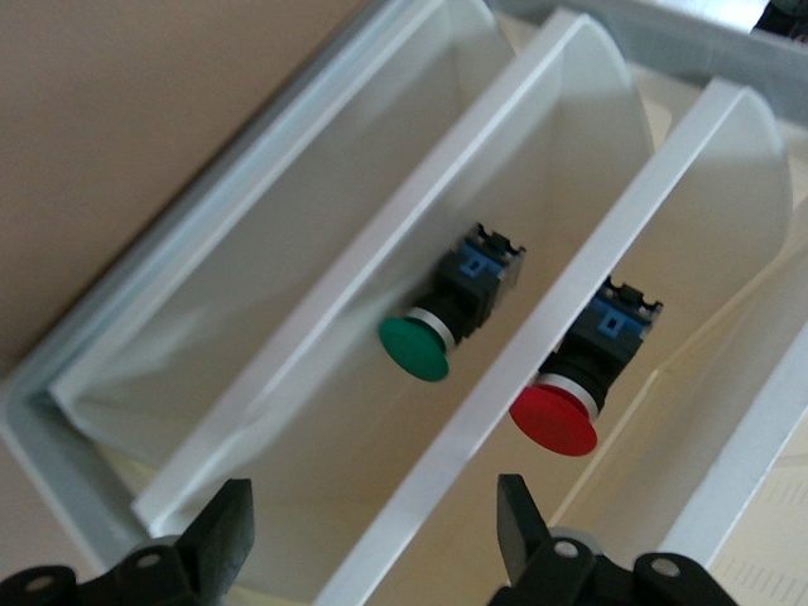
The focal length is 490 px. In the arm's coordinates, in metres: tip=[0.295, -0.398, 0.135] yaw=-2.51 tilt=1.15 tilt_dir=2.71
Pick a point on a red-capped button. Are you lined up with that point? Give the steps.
Red-capped button: at (548, 413)
Where the gripper would land if lowered vertically: (280, 399)
Gap right in the image: about 0.068 m
Gap up in the image: about -0.017 m
Image right, in the arm's axes = (cos(yaw), sin(yaw)) = (cos(-2.51), sin(-2.51)) = (-0.807, -0.590)
Image up, in the arm's axes = (-sin(yaw), cos(yaw)) = (0.590, -0.807)
Move = gap right * image right + gap up * image up = 0.068 * (-0.807, -0.590) + (-0.017) * (0.590, -0.807) = (-0.065, -0.026) m
Goal = tip + move = (0.295, -0.398) + (-0.065, -0.026) = (0.230, -0.424) m
Distance to move = sqrt((-0.065)^2 + (-0.026)^2) = 0.070 m
Lined up (within 0.02 m)? 0.070 >= 0.02, so no
